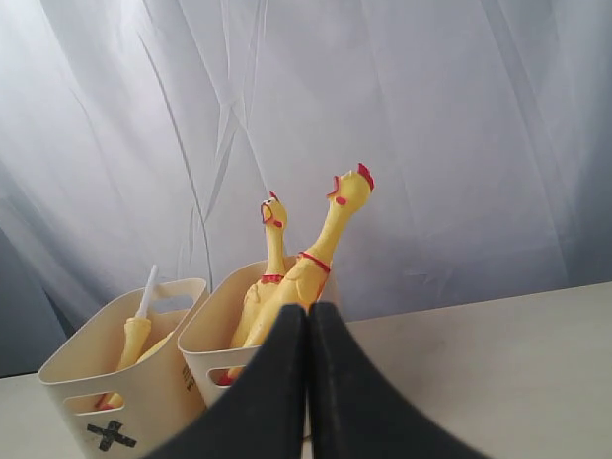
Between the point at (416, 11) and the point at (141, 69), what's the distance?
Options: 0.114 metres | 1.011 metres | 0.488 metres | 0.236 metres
0.488 metres
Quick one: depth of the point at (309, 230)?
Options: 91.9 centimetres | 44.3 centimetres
91.9 centimetres
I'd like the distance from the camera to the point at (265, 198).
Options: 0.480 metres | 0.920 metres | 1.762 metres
0.920 metres
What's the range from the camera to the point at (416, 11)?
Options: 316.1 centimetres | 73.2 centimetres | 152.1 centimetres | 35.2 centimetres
73.2 centimetres
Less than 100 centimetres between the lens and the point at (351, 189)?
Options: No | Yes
Yes
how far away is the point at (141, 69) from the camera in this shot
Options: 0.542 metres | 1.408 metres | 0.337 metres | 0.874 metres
0.874 metres
